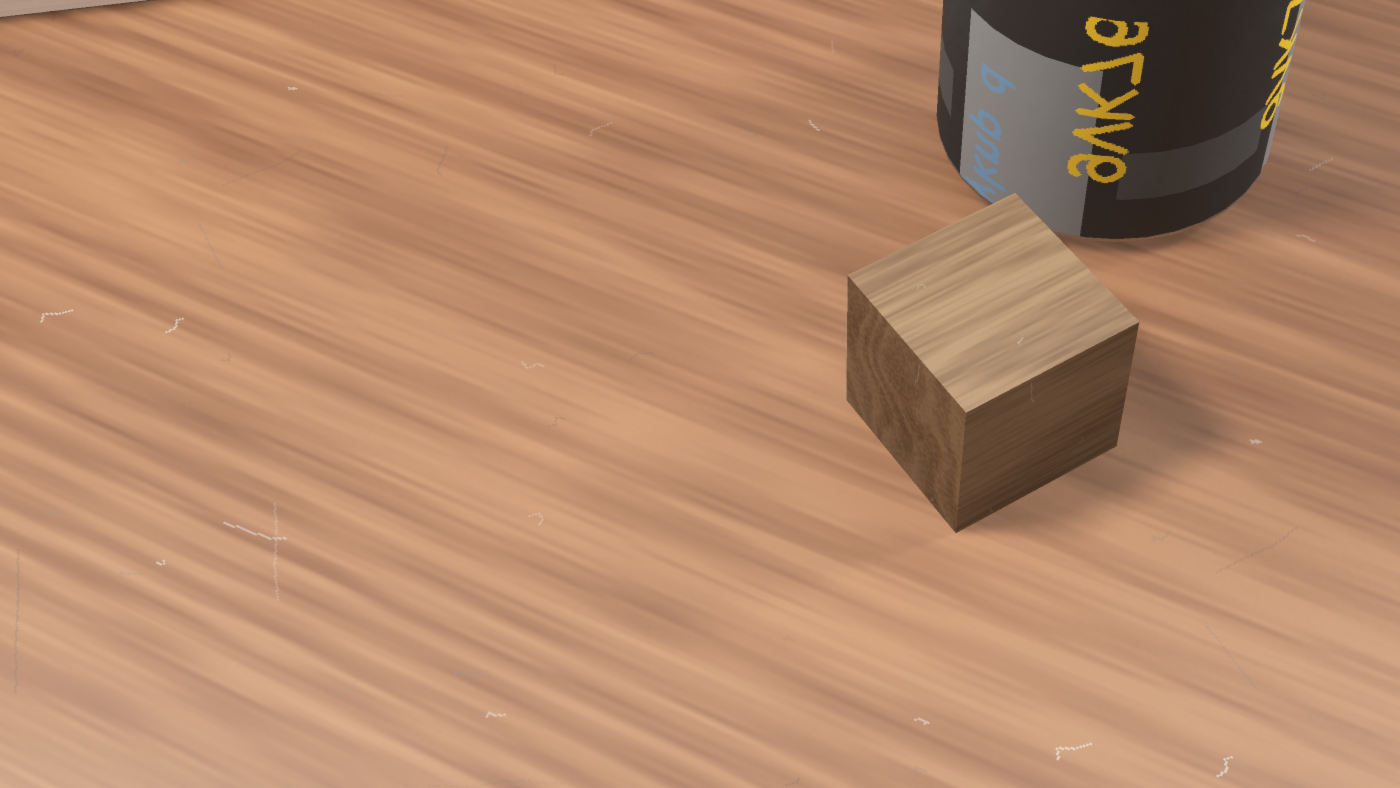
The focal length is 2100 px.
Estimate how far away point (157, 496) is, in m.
0.425
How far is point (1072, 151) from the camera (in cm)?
43.0
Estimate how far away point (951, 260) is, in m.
0.401
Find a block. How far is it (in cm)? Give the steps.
Pixel: (987, 360)
Edges: (925, 237), (1056, 478)
Apparent size = √((1056 − 925)² + (478 − 237)²) = 274 px
Physical size ≈ 5.5 cm
Distance from the camera = focal length × physical size / apparent size = 2100 × 5.5 / 274 = 42.2 cm
